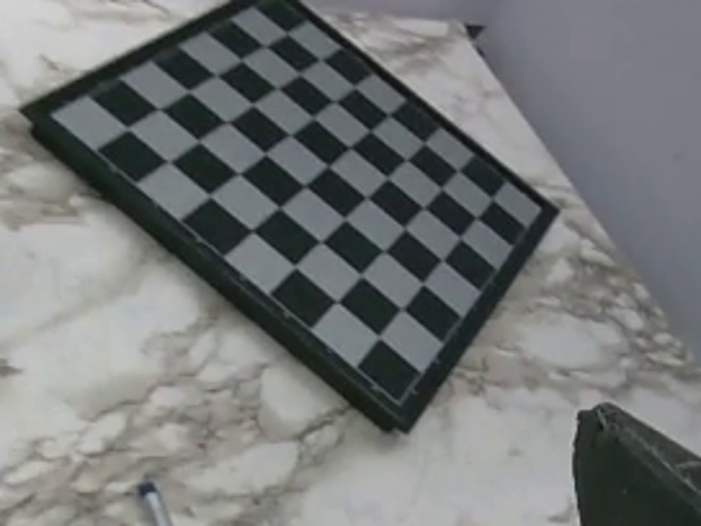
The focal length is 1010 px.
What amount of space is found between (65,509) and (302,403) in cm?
16.8

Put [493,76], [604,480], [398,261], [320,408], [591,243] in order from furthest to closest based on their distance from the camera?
1. [493,76]
2. [591,243]
3. [398,261]
4. [320,408]
5. [604,480]

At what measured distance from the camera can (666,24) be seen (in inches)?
35.62

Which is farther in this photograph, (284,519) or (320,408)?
(320,408)

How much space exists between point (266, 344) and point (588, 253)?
1.168ft

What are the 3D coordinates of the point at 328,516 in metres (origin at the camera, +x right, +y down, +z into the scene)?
(-0.013, 0.145, 0.570)

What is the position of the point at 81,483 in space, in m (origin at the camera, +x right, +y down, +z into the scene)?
(-0.138, 0.113, 0.511)

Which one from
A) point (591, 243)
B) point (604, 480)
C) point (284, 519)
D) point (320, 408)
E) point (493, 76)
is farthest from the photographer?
point (493, 76)

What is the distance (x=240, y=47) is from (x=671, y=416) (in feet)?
1.44

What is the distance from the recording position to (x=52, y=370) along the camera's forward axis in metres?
0.55

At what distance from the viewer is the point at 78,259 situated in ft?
1.98

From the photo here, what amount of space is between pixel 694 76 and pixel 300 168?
382 mm

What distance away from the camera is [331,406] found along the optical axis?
24.58 inches

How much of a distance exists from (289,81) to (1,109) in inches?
8.99

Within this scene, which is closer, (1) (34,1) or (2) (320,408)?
(2) (320,408)

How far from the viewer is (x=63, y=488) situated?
1.656ft

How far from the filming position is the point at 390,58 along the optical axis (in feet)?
3.04

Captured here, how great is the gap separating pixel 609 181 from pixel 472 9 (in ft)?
0.76

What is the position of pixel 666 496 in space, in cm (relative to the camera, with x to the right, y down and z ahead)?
(3.4, 2.5, 11.0)

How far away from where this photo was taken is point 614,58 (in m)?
0.95

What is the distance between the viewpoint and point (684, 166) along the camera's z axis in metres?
0.90

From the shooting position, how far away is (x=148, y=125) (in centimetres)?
67.9

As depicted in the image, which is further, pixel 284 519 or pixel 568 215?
pixel 568 215
